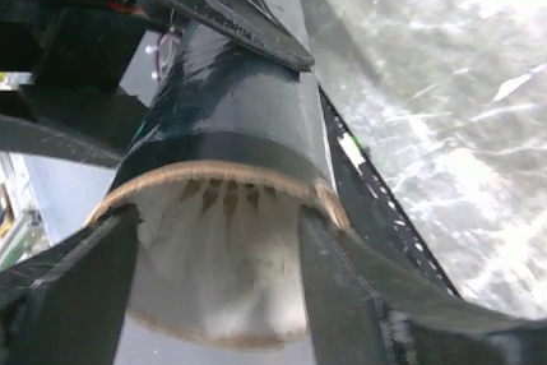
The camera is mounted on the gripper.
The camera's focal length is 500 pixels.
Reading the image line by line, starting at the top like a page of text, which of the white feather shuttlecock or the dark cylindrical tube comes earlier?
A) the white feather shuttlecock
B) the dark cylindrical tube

B

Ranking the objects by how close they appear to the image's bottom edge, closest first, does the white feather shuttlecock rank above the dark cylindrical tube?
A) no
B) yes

B

